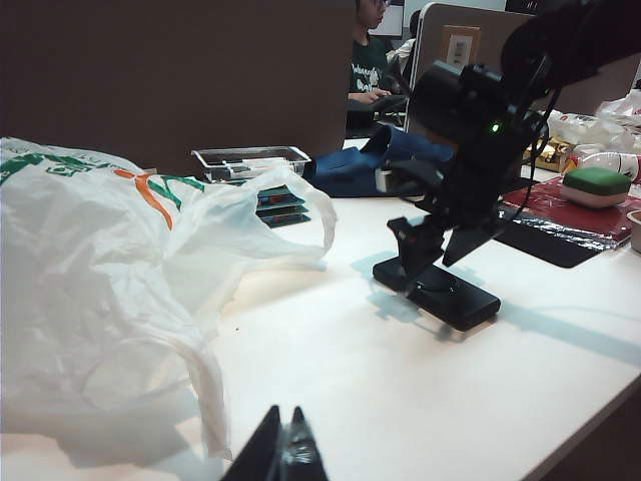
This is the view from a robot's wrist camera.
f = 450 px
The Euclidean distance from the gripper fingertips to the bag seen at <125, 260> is 25 cm.
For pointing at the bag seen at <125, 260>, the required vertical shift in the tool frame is down.
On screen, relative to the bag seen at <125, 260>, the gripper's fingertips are lower.
